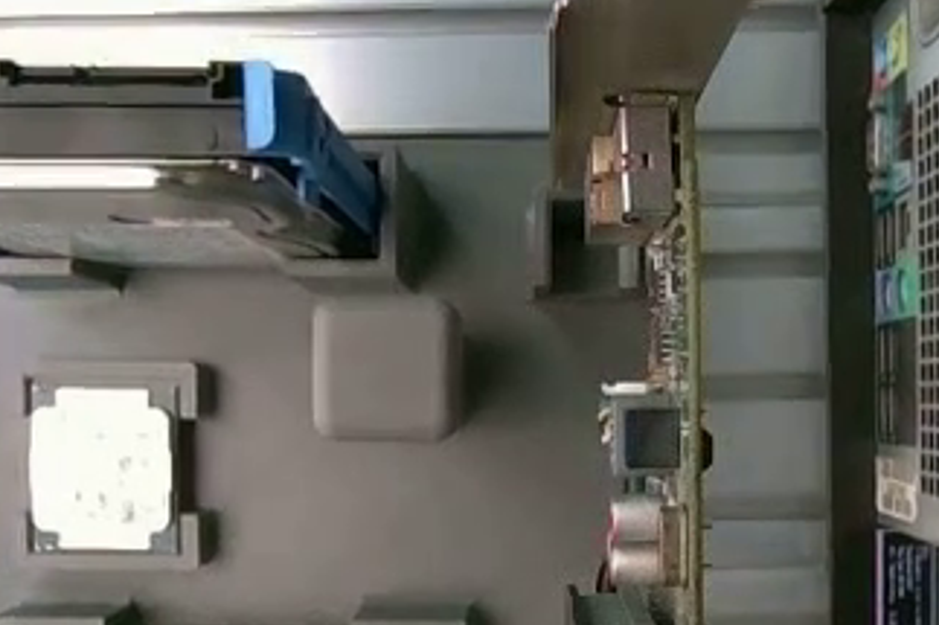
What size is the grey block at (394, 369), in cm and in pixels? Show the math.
Real size: about 3.0 cm
Edge pixels: (312, 369), (460, 369)
Size in the image = 460 - 312 = 148 px
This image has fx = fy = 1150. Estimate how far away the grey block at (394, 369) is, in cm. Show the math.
Depth = focal length * real size / size in the image = 1150 * 3.0 / 148 = 23.3 cm
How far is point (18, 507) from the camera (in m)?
0.36
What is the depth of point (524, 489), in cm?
37.3
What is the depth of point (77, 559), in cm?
35.8
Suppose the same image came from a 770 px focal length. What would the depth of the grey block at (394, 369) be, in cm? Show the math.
Depth = focal length * real size / size in the image = 770 * 3.0 / 148 = 15.6 cm
